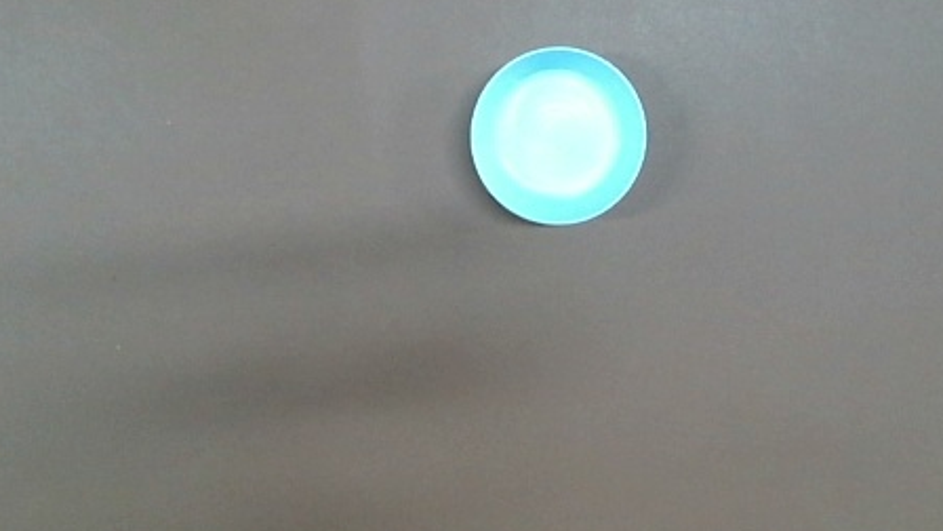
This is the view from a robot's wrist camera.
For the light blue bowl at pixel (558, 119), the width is 4.8 in.
